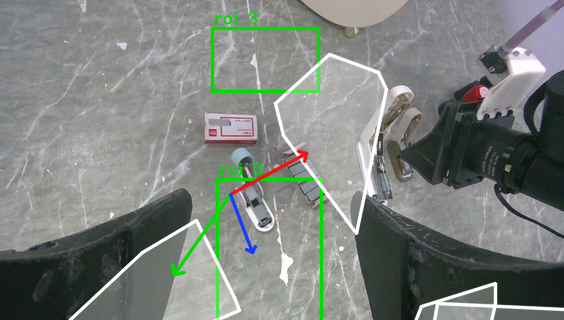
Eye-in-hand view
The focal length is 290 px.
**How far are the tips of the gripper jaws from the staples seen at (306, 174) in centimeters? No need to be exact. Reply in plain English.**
Estimated at 25 centimetres.

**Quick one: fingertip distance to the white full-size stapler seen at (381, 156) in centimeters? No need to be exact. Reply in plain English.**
Distance is 30 centimetres.

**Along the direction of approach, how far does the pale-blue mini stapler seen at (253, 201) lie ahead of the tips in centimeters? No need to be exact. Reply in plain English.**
About 11 centimetres along the axis.

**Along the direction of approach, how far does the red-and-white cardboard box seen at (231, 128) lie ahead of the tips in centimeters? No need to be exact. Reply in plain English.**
About 19 centimetres, forward only.

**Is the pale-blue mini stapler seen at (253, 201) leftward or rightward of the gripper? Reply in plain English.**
The answer is left.

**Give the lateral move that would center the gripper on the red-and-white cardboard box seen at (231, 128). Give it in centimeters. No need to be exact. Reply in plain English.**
6 centimetres to the left.

